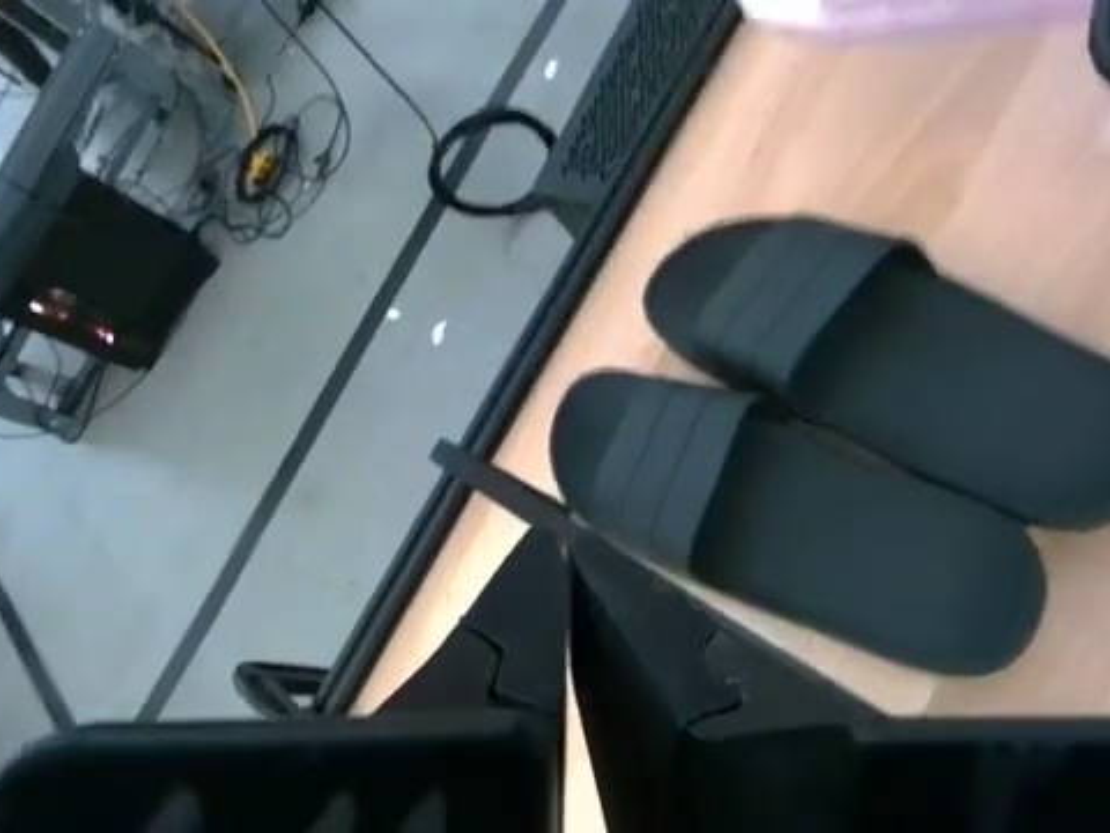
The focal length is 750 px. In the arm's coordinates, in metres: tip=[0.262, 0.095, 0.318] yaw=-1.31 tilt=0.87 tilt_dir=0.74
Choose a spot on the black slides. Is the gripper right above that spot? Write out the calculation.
Black slides: pixel (854, 463)
Spot straight below the gripper: (807, 673)
Offset right in the picture ~ 0.034 m
Offset up in the picture ~ 0.088 m
Picture right, in the arm's axes = (cos(yaw), sin(yaw)) = (cos(-1.31), sin(-1.31)) = (0.258, -0.966)
Picture up, in the arm's axes = (-sin(yaw), cos(yaw)) = (0.966, 0.258)
Move = offset right * picture right + offset up * picture up = 0.034 * (0.258, -0.966) + 0.088 * (0.966, 0.258) = (0.094, -0.010) m
Target = tip + move = (0.262, 0.095) + (0.094, -0.010) = (0.356, 0.085) m
Distance to move = sqrt(0.094**2 + (-0.010)**2) = 0.095 m
Lined up (within 0.02 m)? 0.095 >= 0.02, so no
